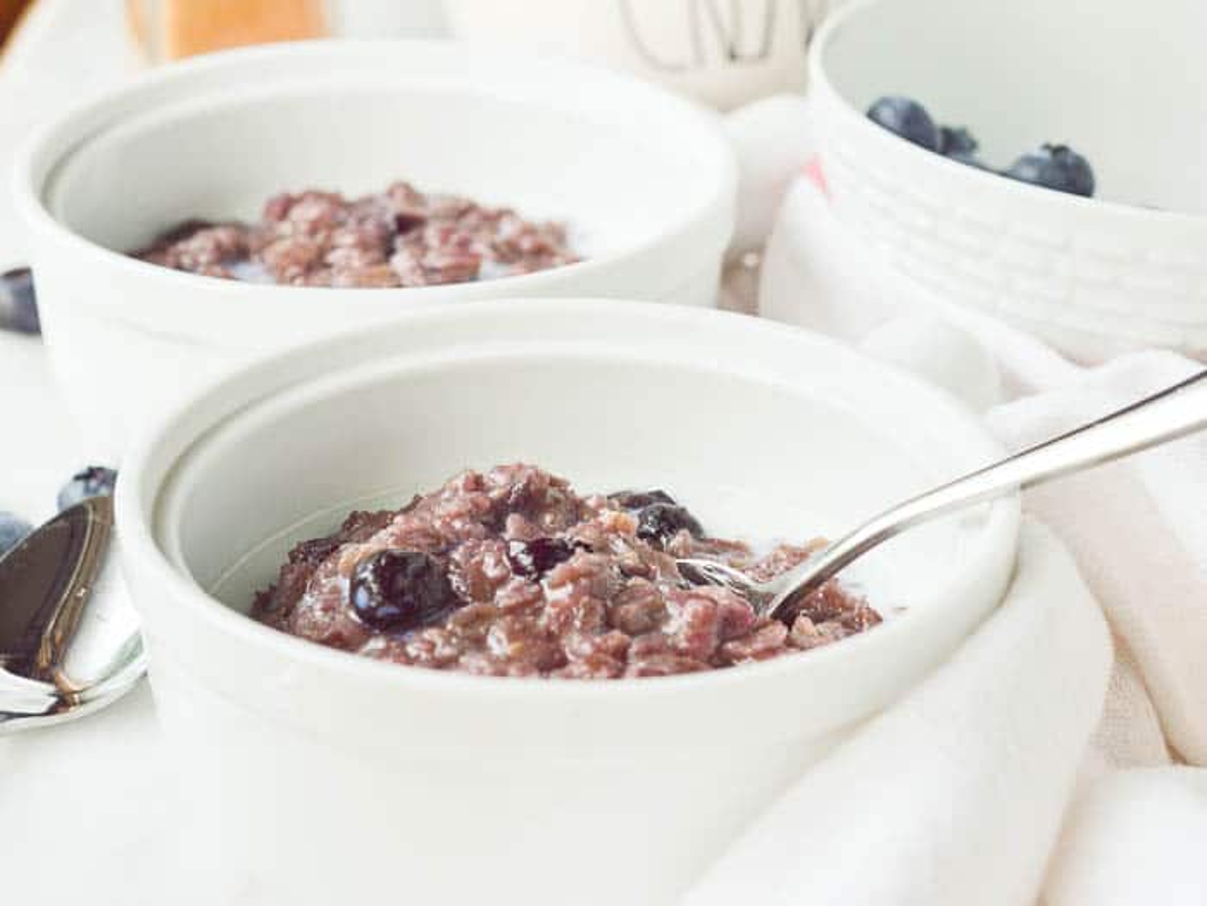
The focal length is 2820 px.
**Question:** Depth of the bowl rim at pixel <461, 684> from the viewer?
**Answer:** 12.7in

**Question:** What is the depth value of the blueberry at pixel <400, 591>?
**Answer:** 14.2in

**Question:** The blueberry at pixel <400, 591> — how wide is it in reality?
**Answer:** 0.5in

